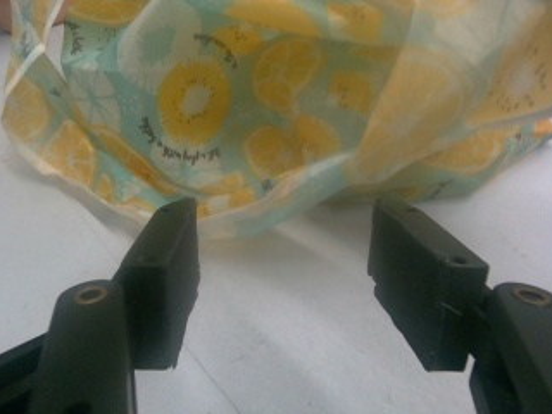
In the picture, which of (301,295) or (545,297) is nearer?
(545,297)

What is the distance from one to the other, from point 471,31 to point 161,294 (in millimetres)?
139

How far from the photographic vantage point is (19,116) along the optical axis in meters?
0.20

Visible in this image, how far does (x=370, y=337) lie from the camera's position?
0.17 metres

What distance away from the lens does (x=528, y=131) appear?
0.764 feet

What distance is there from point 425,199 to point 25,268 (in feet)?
0.72

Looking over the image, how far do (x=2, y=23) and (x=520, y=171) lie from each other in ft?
1.52

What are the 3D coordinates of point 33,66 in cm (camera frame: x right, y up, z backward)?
(-13.1, 7.6, -19.3)

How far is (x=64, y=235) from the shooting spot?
195 mm

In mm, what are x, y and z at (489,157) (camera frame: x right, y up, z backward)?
(117, 27, -213)

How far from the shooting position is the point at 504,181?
0.761ft

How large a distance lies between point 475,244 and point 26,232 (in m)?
0.24

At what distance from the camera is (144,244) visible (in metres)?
0.08

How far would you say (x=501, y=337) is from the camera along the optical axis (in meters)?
0.06

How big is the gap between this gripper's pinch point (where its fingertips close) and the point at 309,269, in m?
0.08

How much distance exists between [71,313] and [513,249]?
8.24 inches

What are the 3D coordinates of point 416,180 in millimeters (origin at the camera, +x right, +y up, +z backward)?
(76, 15, -210)

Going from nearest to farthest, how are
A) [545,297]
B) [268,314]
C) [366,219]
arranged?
[545,297], [268,314], [366,219]

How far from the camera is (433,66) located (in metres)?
0.14

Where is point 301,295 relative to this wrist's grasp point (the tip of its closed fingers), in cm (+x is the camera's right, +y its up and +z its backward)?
(1.0, -3.5, -6.5)

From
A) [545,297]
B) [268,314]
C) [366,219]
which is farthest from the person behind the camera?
[366,219]

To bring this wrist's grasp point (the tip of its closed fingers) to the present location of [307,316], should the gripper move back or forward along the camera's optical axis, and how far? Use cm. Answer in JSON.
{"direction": "forward", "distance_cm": 5.9}

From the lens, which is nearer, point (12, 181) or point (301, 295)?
point (301, 295)

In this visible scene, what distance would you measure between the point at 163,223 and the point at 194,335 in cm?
9.2

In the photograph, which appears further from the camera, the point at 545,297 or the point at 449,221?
the point at 449,221

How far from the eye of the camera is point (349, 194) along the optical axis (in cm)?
21.5

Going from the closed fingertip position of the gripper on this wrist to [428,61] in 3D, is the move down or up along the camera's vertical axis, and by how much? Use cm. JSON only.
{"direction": "up", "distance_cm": 5.9}
